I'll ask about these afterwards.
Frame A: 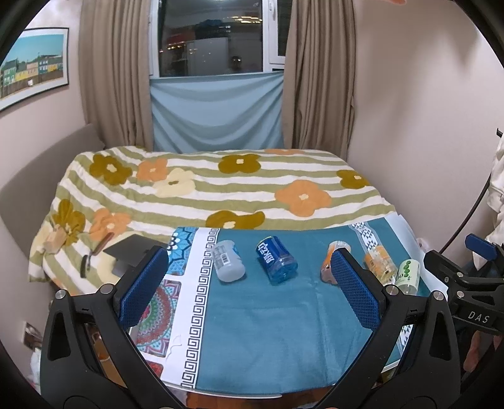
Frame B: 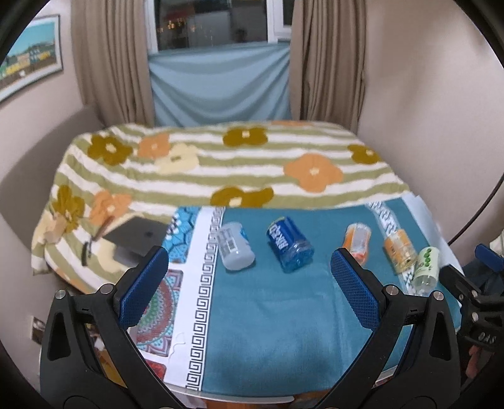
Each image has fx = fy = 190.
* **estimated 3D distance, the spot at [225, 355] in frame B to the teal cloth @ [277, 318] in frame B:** 111mm.
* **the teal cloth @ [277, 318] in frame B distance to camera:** 278mm.
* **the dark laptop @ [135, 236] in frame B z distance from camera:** 550mm.
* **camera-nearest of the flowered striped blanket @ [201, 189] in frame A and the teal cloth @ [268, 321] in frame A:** The teal cloth.
